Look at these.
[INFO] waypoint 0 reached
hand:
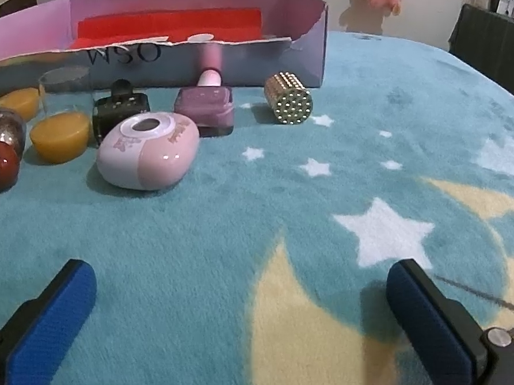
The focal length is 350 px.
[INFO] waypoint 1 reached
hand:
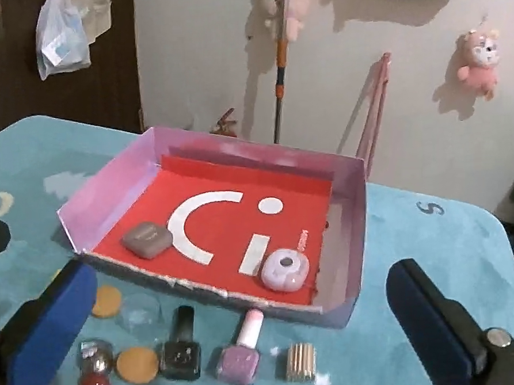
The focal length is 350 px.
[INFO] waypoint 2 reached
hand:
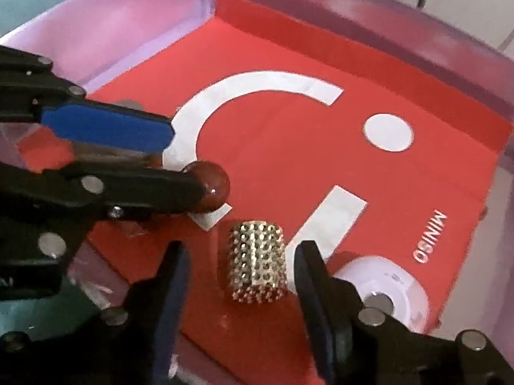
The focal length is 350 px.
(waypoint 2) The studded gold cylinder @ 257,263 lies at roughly 13.5 cm from the camera.
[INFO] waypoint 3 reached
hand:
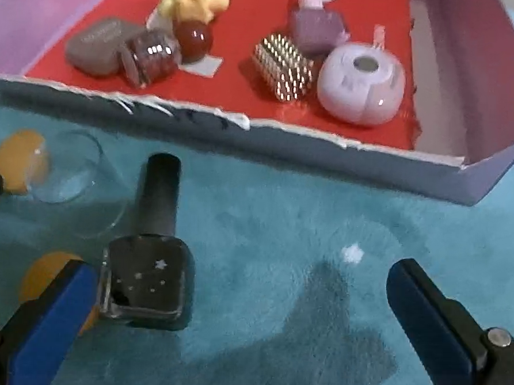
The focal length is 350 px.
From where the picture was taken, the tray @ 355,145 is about 12.9 cm away.
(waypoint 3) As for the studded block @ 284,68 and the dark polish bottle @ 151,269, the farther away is the studded block.
